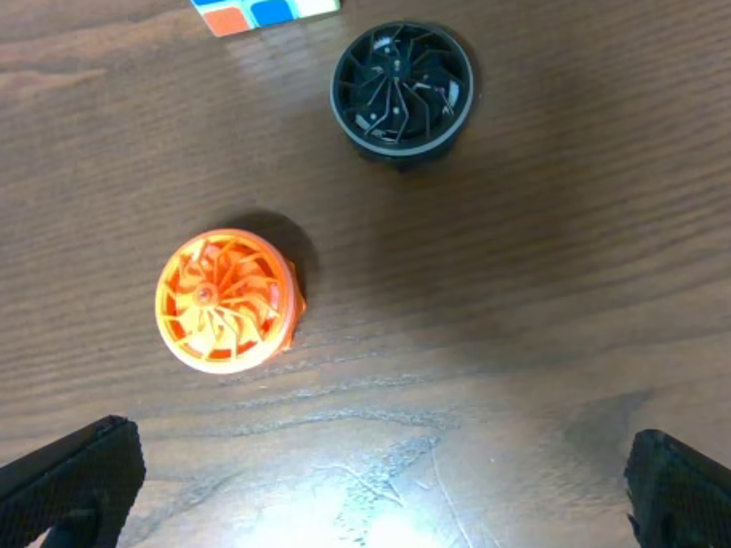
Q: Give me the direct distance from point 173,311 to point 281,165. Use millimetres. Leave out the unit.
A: 72
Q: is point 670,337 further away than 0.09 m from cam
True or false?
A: True.
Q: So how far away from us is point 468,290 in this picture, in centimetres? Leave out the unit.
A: 20
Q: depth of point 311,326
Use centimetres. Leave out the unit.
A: 20
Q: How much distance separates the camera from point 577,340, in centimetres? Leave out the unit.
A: 19
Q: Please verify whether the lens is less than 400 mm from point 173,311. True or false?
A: True.
